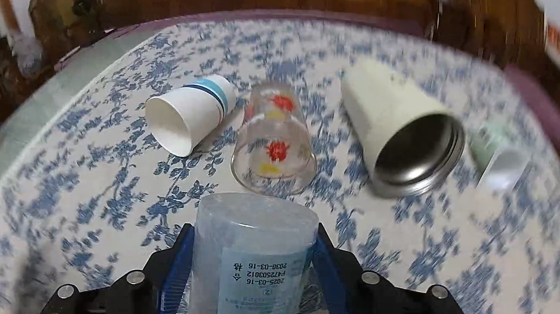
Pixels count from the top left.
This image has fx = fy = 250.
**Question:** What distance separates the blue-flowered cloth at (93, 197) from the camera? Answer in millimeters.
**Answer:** 232 millimeters.

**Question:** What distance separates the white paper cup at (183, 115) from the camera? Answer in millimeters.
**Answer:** 215 millimeters.

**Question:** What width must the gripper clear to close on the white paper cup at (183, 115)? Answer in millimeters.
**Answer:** 57 millimeters.

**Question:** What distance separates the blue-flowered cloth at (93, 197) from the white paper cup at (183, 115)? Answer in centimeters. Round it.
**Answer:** 14 centimeters.

